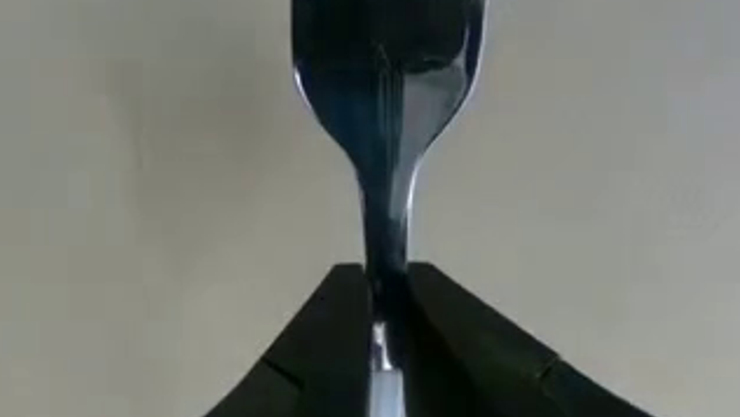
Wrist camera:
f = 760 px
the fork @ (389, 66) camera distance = 9.9 centimetres
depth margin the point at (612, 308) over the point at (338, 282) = 5.7 centimetres
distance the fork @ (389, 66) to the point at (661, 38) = 5.9 centimetres
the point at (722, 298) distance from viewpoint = 15.9 centimetres
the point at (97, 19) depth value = 11.8 centimetres
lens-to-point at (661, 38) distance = 13.3 centimetres
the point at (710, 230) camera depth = 15.1 centimetres
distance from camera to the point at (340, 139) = 10.2 centimetres
